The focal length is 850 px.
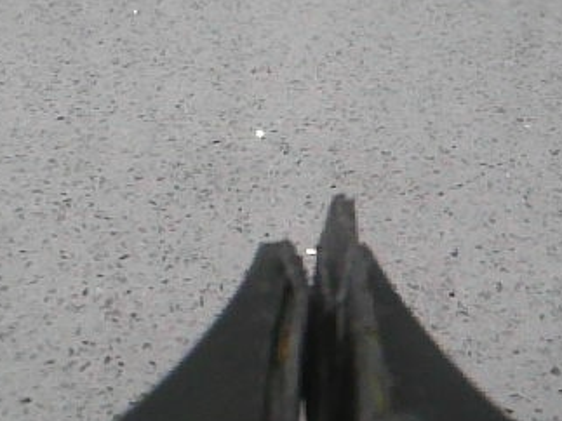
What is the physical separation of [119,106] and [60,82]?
0.116ft

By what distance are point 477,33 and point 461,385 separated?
1.210ft

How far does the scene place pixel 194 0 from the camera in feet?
1.487

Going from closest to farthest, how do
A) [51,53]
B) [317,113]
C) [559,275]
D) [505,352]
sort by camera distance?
[505,352], [559,275], [317,113], [51,53]

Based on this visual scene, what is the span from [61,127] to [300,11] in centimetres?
15.1

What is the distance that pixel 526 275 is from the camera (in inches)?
11.49

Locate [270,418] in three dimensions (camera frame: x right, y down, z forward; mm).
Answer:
(-1, 18, 78)

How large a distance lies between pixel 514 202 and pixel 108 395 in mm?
162

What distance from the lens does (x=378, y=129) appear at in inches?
14.15

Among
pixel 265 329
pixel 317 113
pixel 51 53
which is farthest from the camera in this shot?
pixel 51 53

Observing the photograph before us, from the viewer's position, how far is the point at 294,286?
4.41 inches

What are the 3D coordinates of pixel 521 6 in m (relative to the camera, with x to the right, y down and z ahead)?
(0.132, -0.112, 0.454)

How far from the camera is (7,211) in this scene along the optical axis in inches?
12.53

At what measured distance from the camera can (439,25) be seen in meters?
0.435

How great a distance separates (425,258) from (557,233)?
0.052 meters

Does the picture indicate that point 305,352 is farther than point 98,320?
No

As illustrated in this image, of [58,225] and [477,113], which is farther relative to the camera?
[477,113]

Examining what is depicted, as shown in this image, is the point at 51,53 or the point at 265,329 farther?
the point at 51,53

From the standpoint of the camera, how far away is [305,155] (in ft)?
1.131

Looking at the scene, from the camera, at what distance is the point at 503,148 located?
349 mm

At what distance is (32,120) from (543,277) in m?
0.215

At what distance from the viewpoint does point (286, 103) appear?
37.5 cm

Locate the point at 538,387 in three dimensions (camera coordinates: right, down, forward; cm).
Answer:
(7.6, 5.1, 25.6)
